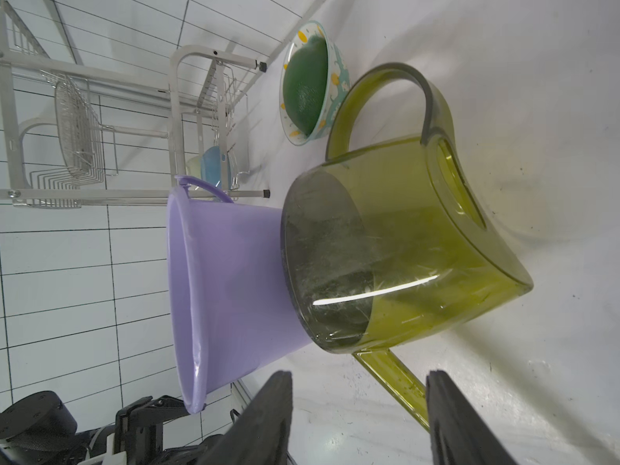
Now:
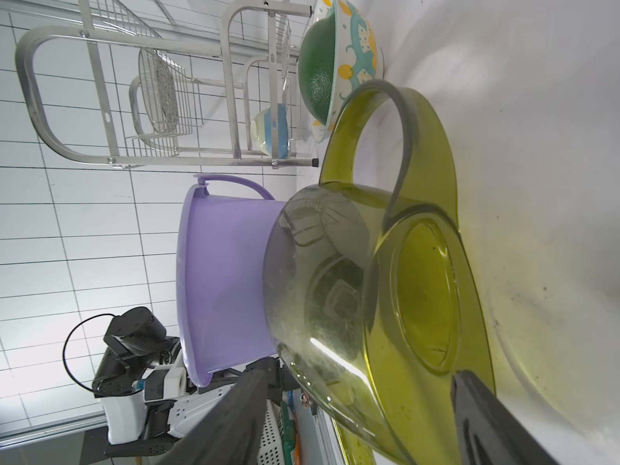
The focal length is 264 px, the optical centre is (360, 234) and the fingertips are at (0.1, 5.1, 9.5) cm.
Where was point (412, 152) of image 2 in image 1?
[431, 103]
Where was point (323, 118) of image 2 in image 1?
[310, 122]
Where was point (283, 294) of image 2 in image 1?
[327, 232]
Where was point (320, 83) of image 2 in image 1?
[304, 95]
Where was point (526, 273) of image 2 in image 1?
[506, 167]
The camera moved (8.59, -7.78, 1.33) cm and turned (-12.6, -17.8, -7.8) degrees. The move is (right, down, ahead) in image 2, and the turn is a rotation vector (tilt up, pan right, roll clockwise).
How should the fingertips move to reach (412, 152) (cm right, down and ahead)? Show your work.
In image 1: (431, 103)
Lens distortion: small
Corrected for the turn = (431, 103) rotated by (12.6, 17.8, 7.8) degrees = (583, 8)
Parallax in x = 583 - 412 = 171 px
Pixels from centre = 583 - 360 = 223 px
Depth = (focal length × move right - pixels from centre × move ahead) / parallax = (264 × 8.59 - 223 × 1.33) / 171 = (2267.76 - 296.59) / 171 = 1971.17 / 171 = 11.5 cm
Right of the camera ≈ 2.2 cm
Down from the camera ≈ -3.3 cm
From the fingertips = (right, down, depth) - fingertips = (2.2, -3.3, 11.5) - (0.1, 5.1, 9.5) = (2.1, -8.4, 2.0) cm
Between the fingers? no
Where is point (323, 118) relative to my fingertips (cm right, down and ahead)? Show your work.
In image 1: (310, 122)
Lens distortion: small
Corrected for the turn = (310, 122) rotated by (12.6, 17.8, 7.8) degrees = (414, 44)
Parallax in x = 414 - 323 = 91 px
Pixels from centre = 414 - 360 = 54 px
Depth = (focal length × move right - pixels from centre × move ahead) / parallax = (264 × 8.59 - 54 × 1.33) / 91 = (2267.76 - 71.82) / 91 = 2195.94 / 91 = 24.1 cm
Right of the camera ≈ -3.4 cm
Down from the camera ≈ -9.9 cm
From the fingertips = (right, down, depth) - fingertips = (-3.4, -9.9, 24.1) - (0.1, 5.1, 9.5) = (-3.5, -15.0, 14.6) cm
Between the fingers? no
